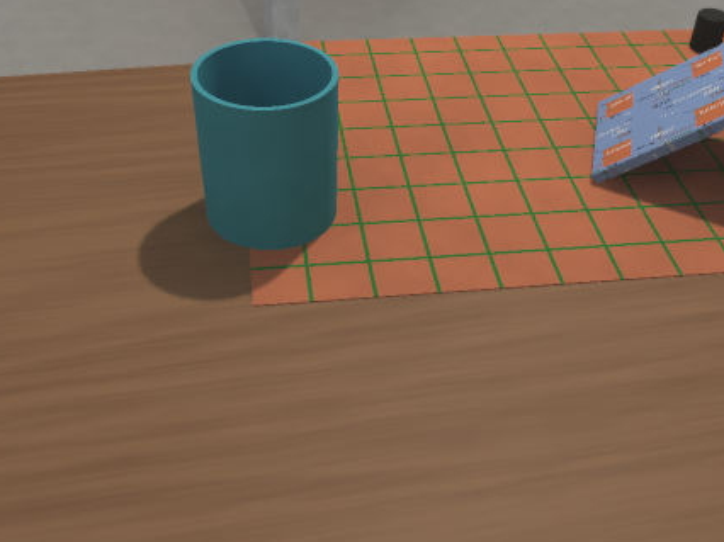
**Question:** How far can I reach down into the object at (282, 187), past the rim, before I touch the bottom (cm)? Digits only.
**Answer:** 9.5

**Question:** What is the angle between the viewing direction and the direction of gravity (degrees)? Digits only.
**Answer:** 49

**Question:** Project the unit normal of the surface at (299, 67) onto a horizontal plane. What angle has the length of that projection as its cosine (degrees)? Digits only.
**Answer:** 0

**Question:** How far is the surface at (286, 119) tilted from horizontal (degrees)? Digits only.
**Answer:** 90

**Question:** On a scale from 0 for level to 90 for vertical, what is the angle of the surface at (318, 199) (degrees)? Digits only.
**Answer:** 89

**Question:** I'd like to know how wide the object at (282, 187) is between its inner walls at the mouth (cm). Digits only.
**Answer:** 7.7

